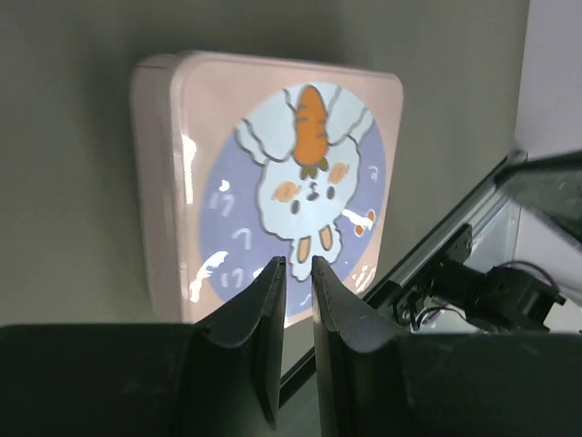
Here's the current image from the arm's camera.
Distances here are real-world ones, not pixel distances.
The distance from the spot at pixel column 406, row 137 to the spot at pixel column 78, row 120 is twelve inches.
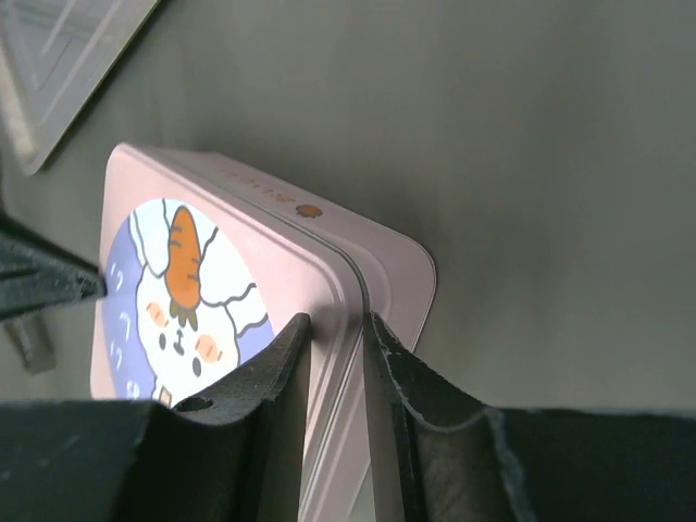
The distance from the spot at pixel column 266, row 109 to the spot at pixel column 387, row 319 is six inches.
